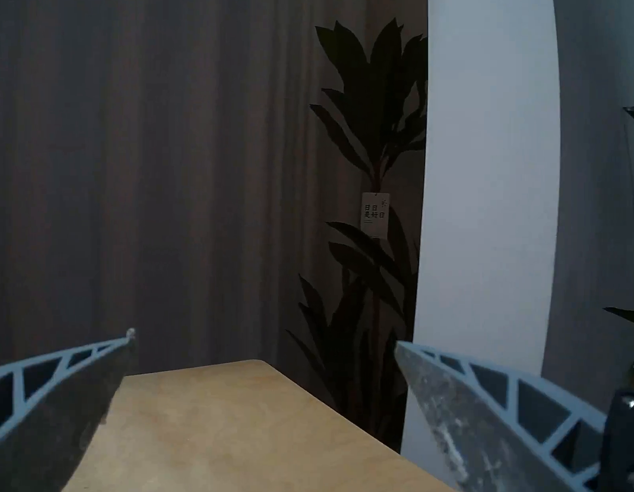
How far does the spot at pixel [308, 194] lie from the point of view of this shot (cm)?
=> That's 129.0cm.
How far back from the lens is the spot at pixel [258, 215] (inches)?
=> Around 46.3in.
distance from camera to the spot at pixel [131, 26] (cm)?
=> It's 91.2cm away.
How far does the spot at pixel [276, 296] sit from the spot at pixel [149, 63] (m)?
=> They're about 0.783m apart.
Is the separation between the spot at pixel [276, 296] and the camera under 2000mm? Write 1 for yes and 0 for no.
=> 1
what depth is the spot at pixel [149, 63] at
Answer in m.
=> About 0.950m from the camera.
